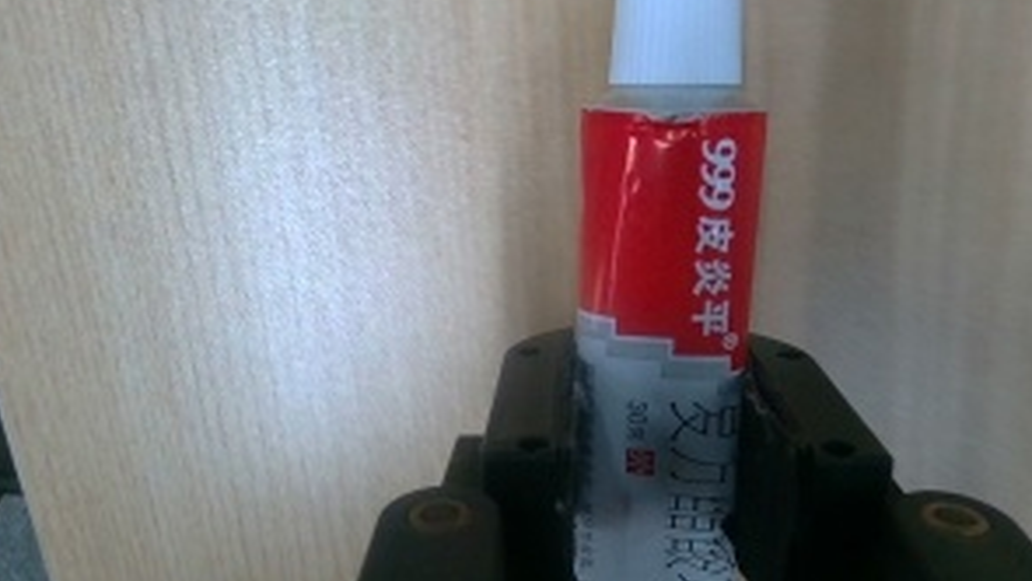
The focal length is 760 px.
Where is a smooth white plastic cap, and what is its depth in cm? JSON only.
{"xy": [680, 12], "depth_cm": 7.8}
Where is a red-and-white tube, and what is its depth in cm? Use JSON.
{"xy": [673, 243], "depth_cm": 8.2}
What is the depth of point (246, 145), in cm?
10.5
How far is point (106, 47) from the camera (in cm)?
10.1
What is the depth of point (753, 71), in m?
0.10
